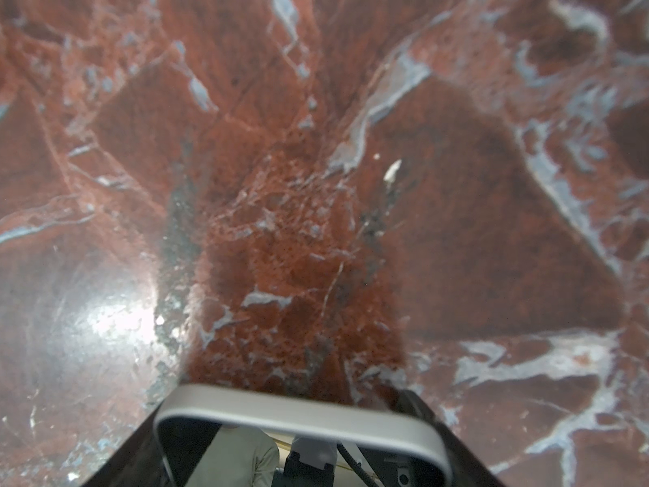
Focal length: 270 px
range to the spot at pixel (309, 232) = 77 millimeters
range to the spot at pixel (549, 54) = 70 millimeters
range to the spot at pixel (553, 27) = 68 millimeters
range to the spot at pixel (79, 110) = 60 millimeters
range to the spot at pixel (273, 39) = 61 millimeters
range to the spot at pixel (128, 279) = 75 millimeters
